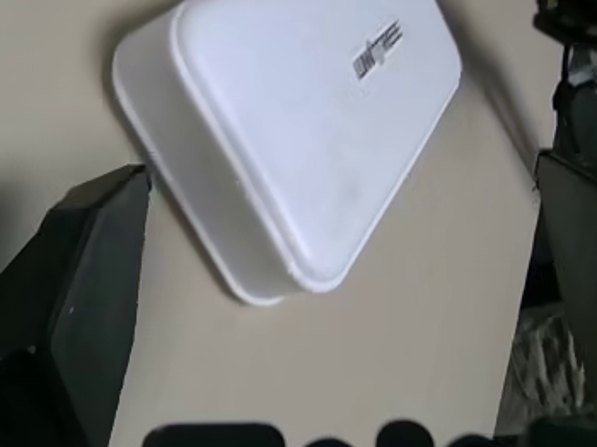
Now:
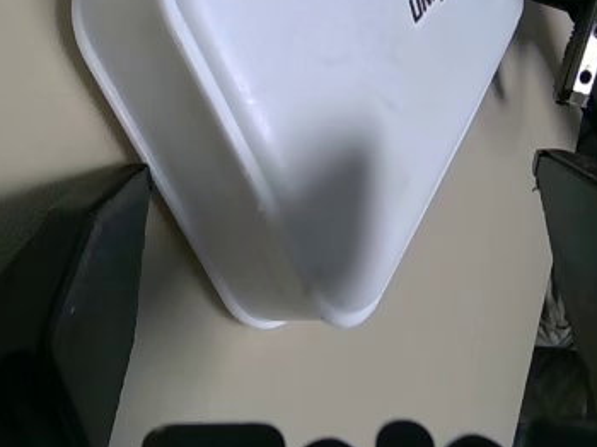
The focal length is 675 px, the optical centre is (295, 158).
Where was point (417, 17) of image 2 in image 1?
[360, 76]
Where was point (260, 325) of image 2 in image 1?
[256, 302]
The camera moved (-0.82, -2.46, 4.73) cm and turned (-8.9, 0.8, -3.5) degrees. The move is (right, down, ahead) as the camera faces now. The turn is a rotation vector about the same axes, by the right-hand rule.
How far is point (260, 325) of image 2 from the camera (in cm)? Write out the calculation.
Match in image 1: (256, 302)
Lens distortion: small
With the camera's turn undone = (256, 302) rotated by (8.9, -0.8, 3.5) degrees = (242, 192)
Parallax in y = 192 - 325 = -133 px
Pixels from centre = 192 - 158 = 34 px
Depth = (focal length * move down - pixels from centre * move ahead) / parallax = (675 * (-2.46) - 34 * 4.73) / (-133) = (-1660.5 - 160.82) / (-133) = -1821.32 / (-133) = 13.7 cm
